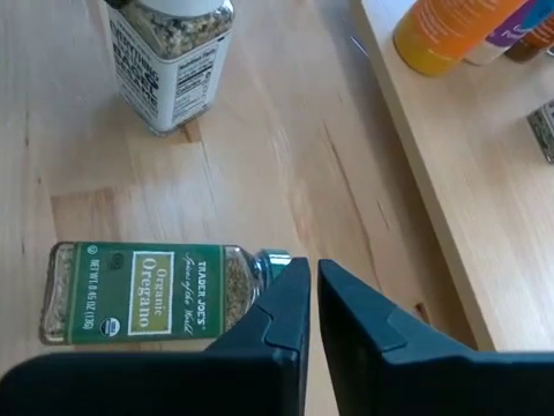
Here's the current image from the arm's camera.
straight-line distance pixel 364,95 to the green oregano jar near 140,295 (centimetres): 21.7
measured depth of the green oregano jar near 140,295 (centimetres): 15.7
farther-by pixel 398,251 vs pixel 125,139 (centimetres): 3.6
depth to pixel 364,95 (centimetres): 28.6
pixel 524,89 z-depth (centimetres): 27.7
closer to camera (pixel 369,52 vs pixel 189,272): pixel 189,272
viewer distance to pixel 214,42 (centimetres): 16.4
